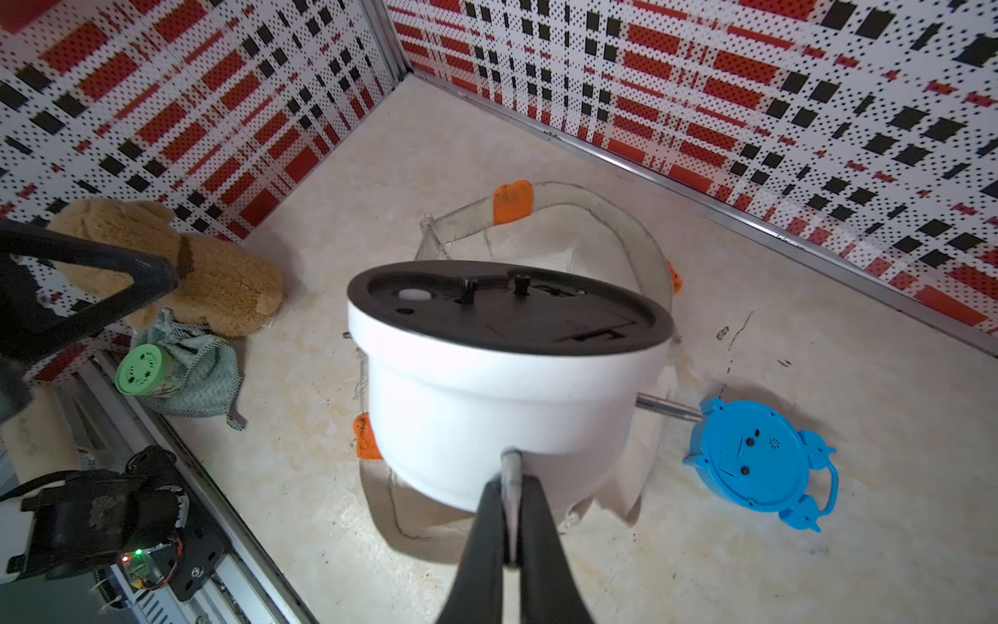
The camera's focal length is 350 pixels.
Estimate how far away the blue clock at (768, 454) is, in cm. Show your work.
Physical span ≈ 10.4 cm
Opposite edges: (746, 507), (784, 417)
Apparent span = √((784 - 746)² + (507 - 417)²) = 98 px
Distance from the camera = focal length × physical span / apparent span = 350 × 10.4 / 98 = 37.1 cm
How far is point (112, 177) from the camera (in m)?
0.493
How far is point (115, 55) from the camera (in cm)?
44.0
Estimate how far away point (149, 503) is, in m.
0.416
